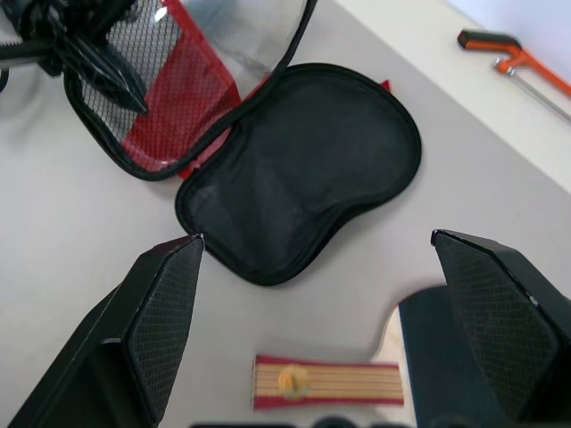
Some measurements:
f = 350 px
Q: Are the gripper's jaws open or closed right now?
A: The gripper is open, with a wide gap between its two jaws.
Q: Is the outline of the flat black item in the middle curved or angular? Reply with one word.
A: Curved
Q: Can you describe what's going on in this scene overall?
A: Two dark gripper jaws reach in over a pale grey surface. A flat black item with a curved outline lies in the middle, next to a red and black mesh item at the upper left. A paddle with a striped handle is at the bottom, and an orange saw-like tool rests on a white surface at the upper right.
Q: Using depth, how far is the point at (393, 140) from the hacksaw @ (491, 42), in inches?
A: Around 10.3 inches.
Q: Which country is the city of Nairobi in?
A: Nairobi is in Kenya.
